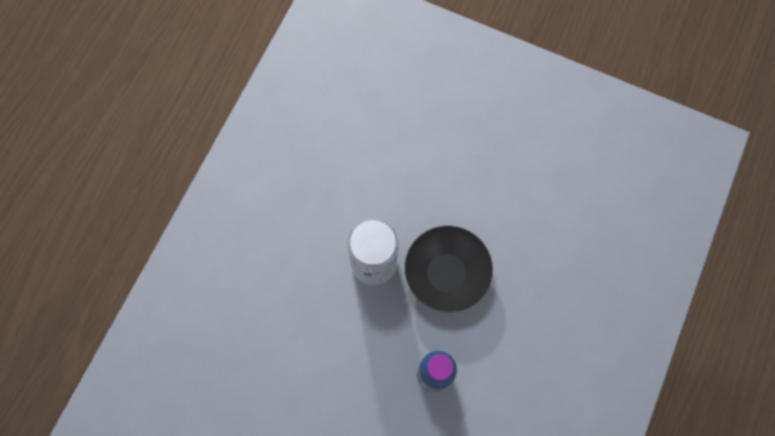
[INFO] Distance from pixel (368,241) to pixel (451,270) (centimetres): 16.6
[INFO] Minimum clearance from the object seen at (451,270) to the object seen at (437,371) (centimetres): 5.8
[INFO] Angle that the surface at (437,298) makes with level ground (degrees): 41
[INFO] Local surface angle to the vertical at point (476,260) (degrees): 48
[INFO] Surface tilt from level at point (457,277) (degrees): 1
